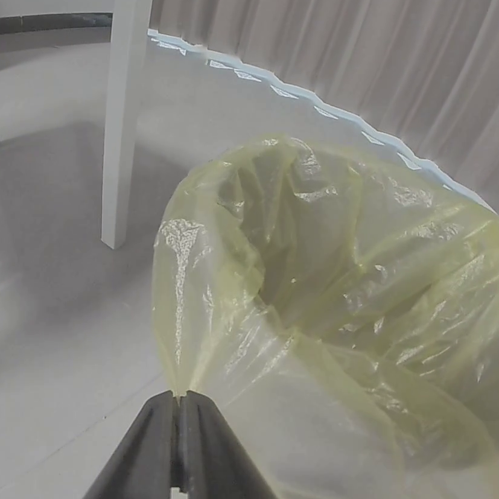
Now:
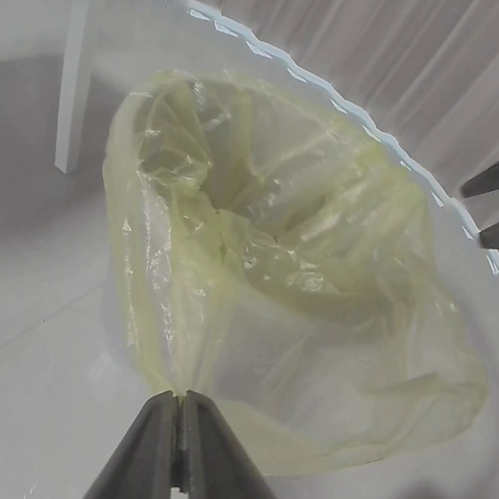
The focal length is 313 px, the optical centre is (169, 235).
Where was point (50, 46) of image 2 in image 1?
[84, 114]
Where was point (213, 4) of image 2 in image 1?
[232, 52]
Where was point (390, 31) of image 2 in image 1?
[413, 52]
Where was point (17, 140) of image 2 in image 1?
[60, 213]
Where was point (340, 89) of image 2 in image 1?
[372, 120]
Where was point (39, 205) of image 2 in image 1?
[90, 284]
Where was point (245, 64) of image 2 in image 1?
[275, 109]
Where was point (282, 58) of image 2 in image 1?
[308, 97]
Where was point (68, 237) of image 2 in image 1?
[124, 317]
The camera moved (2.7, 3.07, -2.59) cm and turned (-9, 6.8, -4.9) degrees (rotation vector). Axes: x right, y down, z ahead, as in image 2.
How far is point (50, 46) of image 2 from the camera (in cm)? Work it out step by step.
Same point in image 1: (84, 114)
Lens distortion: too large to triangulate
Depth by eye ≈ 68.5 cm
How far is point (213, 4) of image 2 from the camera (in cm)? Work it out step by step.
Same point in image 1: (232, 52)
Lens distortion: too large to triangulate
Depth by eye ≈ 132.4 cm
